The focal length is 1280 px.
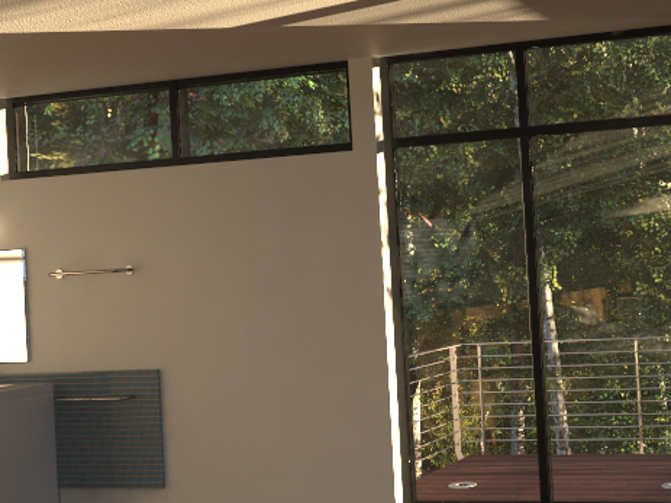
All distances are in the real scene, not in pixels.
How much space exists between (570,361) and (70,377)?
9.88ft

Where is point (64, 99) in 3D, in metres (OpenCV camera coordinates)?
(-1.59, -0.91, 7.96)

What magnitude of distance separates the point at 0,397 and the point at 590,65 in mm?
3735

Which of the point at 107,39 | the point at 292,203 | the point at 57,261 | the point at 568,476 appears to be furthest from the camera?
the point at 57,261

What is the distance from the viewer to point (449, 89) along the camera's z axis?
6.87 metres

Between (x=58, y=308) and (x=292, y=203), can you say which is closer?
(x=292, y=203)

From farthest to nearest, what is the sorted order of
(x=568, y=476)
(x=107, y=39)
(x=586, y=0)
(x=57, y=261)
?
(x=57, y=261) → (x=568, y=476) → (x=586, y=0) → (x=107, y=39)

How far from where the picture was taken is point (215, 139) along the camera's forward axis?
7502mm

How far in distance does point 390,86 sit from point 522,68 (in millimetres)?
767

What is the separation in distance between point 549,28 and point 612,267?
4.37ft

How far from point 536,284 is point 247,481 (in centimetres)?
201

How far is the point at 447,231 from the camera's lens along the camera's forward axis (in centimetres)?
689

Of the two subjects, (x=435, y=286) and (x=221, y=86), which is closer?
(x=435, y=286)

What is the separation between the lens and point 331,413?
7.09 metres

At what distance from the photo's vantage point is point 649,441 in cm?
640

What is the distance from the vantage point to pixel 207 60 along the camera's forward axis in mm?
6242

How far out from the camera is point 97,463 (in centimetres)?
775

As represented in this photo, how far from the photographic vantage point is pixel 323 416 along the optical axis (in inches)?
280

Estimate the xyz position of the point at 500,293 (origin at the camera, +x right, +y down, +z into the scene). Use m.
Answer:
(0.87, 0.22, 6.75)

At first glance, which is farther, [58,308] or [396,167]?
[58,308]

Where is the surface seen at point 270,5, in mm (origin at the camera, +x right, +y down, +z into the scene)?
(-219, -849, 4485)

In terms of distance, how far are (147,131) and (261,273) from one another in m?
1.15

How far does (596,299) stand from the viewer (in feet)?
21.4
